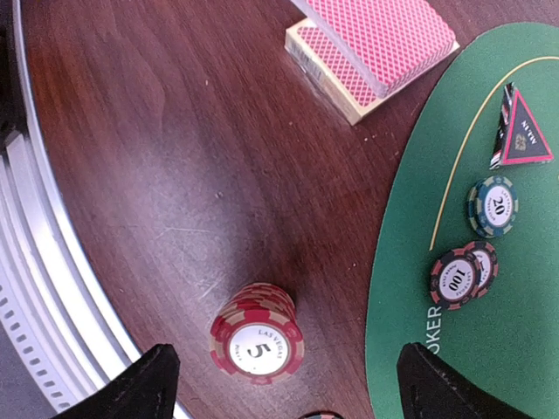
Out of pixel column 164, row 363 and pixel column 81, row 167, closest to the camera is pixel column 164, row 363.
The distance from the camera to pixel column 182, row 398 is 166 millimeters.
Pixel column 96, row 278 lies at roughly 163 millimeters from the camera.
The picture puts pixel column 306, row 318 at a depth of 167 millimeters.
